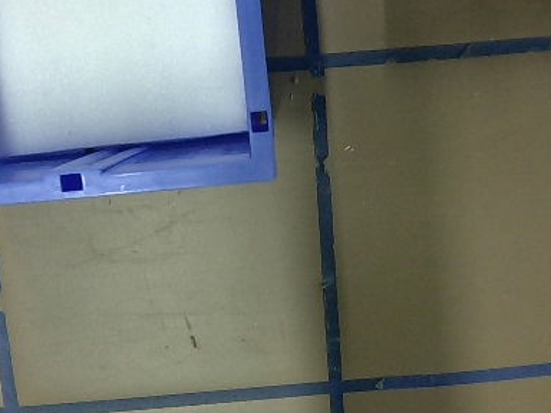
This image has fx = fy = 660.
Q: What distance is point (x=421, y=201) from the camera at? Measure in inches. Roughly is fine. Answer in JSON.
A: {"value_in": 18}
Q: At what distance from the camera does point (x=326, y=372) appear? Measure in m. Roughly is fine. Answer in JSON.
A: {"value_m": 0.49}
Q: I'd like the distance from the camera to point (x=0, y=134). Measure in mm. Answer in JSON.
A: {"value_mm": 428}
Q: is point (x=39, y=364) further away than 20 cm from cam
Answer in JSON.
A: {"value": true}
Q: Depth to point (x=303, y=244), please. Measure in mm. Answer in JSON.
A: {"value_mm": 474}
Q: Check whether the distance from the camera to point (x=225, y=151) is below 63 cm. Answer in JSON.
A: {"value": true}
